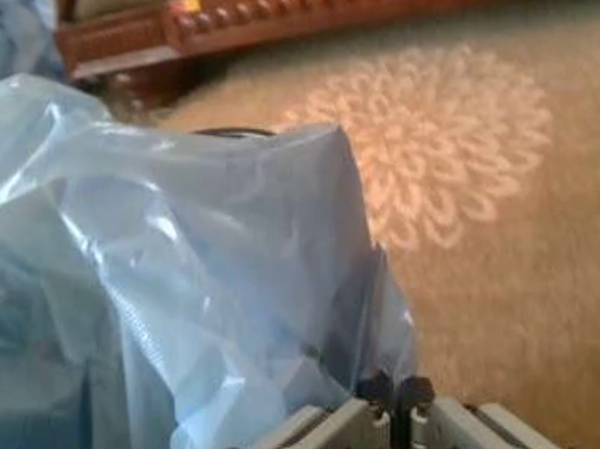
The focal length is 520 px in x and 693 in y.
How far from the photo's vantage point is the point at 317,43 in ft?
3.496

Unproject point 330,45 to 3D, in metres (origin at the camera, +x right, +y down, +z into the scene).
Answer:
(0.064, -0.271, 1.040)

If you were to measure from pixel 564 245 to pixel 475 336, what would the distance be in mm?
134

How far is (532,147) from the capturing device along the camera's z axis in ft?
2.122

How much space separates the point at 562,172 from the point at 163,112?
30.23 inches

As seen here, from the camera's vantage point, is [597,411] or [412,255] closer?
[597,411]

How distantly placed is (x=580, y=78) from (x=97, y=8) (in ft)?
2.759

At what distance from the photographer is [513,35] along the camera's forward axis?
84.7 cm

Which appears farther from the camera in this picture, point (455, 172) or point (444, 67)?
point (444, 67)

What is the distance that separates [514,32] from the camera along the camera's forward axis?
0.850 metres

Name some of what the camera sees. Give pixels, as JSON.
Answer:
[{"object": "bag", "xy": [81, 309]}]

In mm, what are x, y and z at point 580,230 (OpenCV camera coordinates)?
(308, 4, 535)

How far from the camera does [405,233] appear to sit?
0.619 metres

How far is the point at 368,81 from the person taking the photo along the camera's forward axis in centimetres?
89.7

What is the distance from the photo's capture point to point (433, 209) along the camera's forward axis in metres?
0.632

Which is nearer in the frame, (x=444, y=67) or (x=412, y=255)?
(x=412, y=255)

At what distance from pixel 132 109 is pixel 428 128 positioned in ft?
2.142

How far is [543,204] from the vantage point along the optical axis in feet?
1.891
